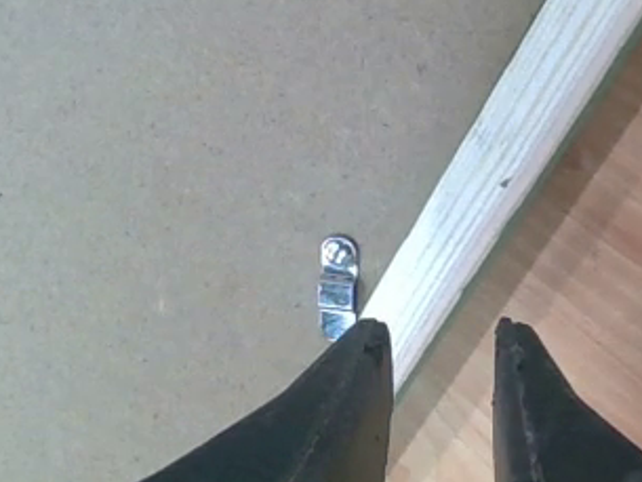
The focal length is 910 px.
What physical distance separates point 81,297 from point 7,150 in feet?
0.131

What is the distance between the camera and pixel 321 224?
0.199 m

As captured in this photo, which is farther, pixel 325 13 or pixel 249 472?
pixel 325 13

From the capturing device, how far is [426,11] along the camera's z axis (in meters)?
0.172

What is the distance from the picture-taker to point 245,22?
0.191m

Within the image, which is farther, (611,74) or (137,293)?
(137,293)

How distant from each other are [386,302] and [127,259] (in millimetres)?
70

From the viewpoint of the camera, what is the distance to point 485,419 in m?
0.201

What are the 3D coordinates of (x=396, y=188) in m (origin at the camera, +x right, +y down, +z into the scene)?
(0.016, -0.011, 0.187)

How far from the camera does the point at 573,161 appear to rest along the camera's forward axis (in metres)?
0.173

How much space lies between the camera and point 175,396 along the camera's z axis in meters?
0.235

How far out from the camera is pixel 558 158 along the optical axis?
0.568ft

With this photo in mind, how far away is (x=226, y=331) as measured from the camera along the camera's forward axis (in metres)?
0.220

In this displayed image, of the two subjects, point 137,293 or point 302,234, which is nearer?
point 302,234

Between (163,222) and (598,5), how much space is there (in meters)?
0.113

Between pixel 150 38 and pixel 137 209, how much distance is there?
41mm

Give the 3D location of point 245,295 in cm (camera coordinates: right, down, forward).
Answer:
(-1.7, 1.3, 21.5)

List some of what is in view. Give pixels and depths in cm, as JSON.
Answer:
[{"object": "frame rail", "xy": [596, 11], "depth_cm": 15.2}]
